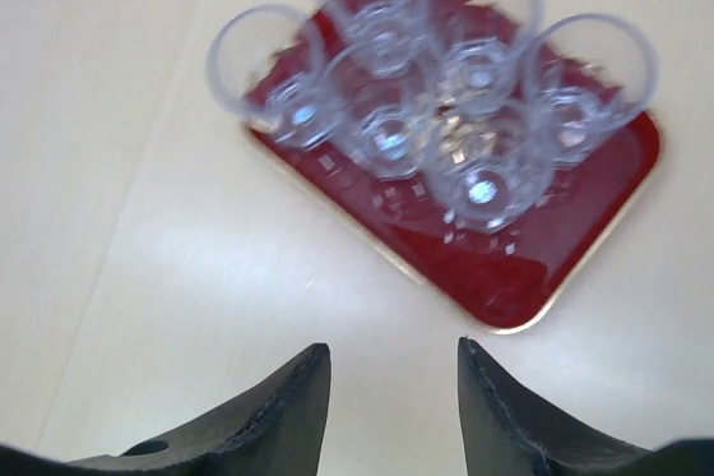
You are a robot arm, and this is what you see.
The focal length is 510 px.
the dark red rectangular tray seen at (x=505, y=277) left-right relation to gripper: right
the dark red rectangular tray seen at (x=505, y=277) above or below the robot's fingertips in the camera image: above
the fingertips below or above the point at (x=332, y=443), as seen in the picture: above
